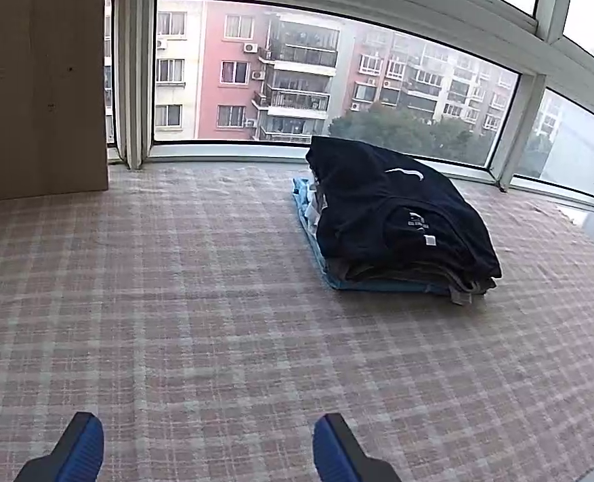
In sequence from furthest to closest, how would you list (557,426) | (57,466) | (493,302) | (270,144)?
(270,144), (493,302), (557,426), (57,466)

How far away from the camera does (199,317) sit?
1.450 feet

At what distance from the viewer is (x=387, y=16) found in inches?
27.74

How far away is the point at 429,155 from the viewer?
104.2 cm

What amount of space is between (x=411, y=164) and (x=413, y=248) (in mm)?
214

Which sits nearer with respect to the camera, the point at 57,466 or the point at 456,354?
the point at 57,466

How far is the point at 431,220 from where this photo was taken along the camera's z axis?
565 mm

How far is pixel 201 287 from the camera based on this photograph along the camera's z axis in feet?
1.581

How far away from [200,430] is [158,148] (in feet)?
1.888

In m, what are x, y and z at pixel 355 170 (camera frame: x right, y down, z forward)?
(0.088, -0.105, 0.611)

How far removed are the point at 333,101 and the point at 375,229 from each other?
45.4 cm

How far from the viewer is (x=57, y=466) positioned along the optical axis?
0.074m

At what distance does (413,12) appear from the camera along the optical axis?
0.708 m

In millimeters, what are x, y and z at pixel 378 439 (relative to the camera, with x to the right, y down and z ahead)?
(86, 185, 366)

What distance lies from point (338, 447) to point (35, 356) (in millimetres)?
370

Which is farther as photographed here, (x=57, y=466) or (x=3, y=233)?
(x=3, y=233)

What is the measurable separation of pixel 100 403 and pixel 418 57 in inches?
36.08

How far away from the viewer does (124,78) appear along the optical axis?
2.017ft

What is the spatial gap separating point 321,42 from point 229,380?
68.4 cm

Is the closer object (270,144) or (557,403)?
(557,403)

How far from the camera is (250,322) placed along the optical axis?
453 mm

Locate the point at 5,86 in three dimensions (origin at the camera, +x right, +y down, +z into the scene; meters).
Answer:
(-0.388, -0.241, 0.452)

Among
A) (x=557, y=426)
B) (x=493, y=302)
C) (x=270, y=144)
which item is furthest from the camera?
(x=270, y=144)
